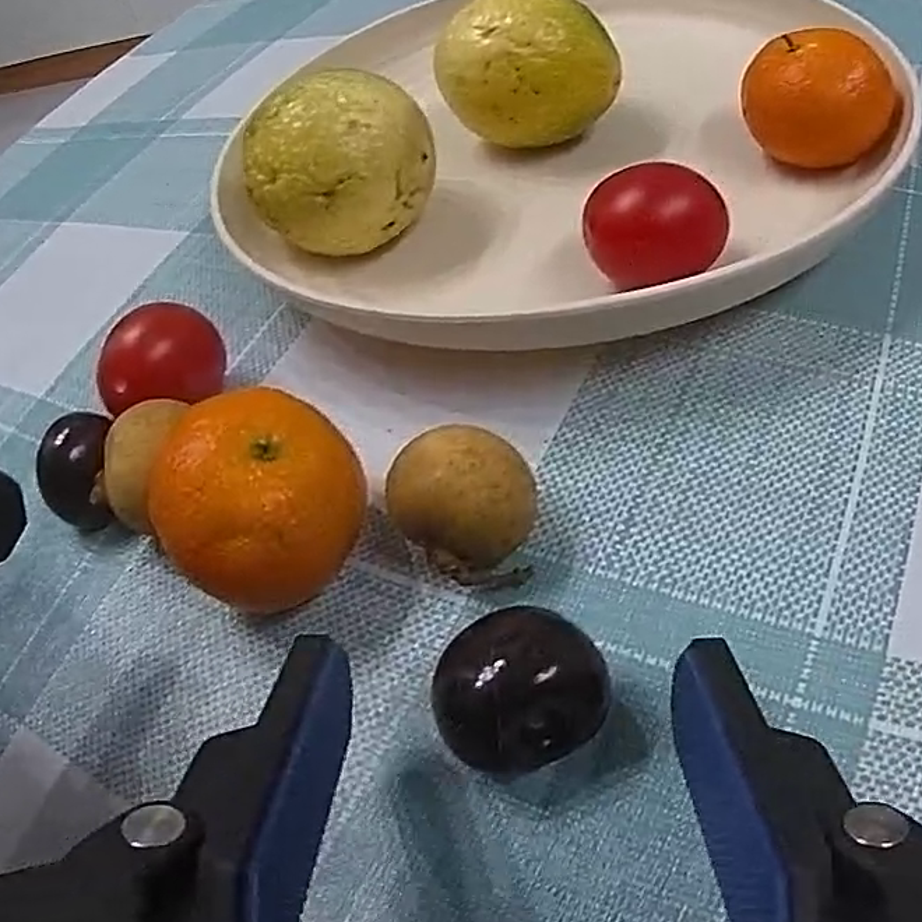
From the viewpoint of the camera, is the tan fruit seen at (129, 450) to the right or left of the tomato seen at (657, 222)? -> Left
The tomato seen at (657, 222) stays where it is. Does the cream plate seen at (493, 273) need to be moved left or right to reach it? -> Right
Compared to the cream plate seen at (493, 273), does the orange seen at (253, 488) lie to the left or the right in this wrist-camera image? -> Left
relative to the camera, is the orange seen at (253, 488) farther or closer than the cream plate seen at (493, 273)? -> Closer
Is the orange seen at (253, 488) narrow enough to fit between gripper fingers that open to 8 centimeters? -> Yes
I need the image direction: is the cream plate seen at (493, 273) up or down from the orange seen at (253, 488) in this shot? -> Up
